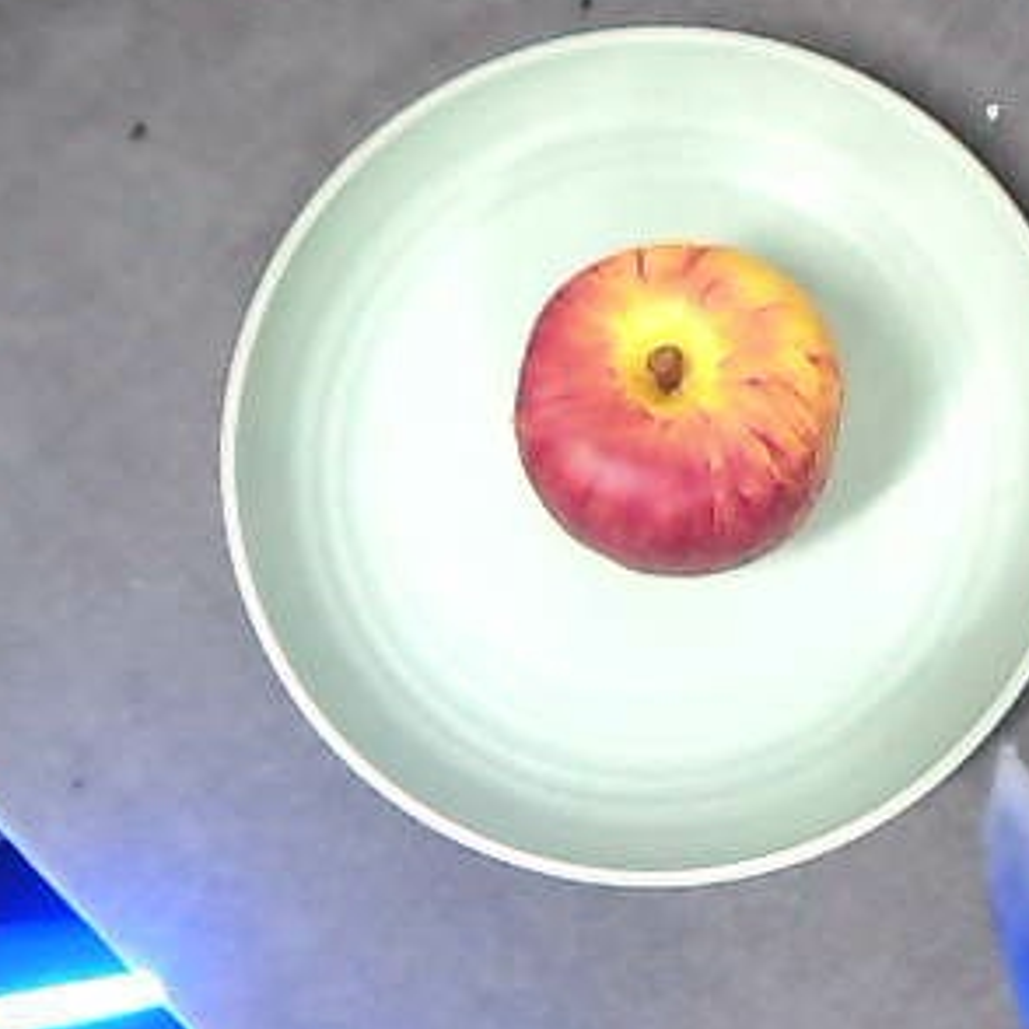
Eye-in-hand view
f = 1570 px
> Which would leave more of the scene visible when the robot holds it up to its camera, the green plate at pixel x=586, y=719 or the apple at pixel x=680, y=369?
The apple
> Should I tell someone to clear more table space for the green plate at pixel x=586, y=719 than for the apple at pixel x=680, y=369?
Yes
